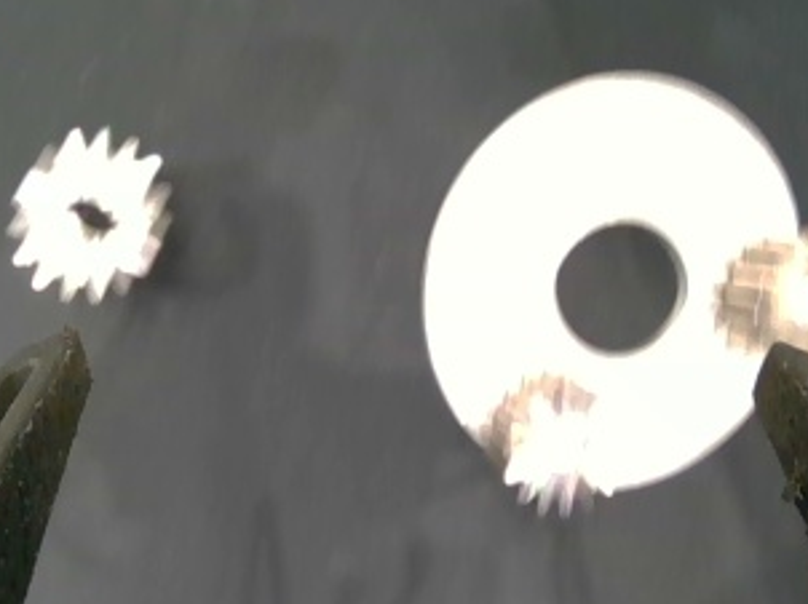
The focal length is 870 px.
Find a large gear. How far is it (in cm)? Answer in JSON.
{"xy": [92, 220], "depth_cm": 25.4}
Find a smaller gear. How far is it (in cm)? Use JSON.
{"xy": [793, 292], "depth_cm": 28.1}
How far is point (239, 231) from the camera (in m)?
0.281
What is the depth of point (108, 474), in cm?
28.9
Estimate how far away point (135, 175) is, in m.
0.246
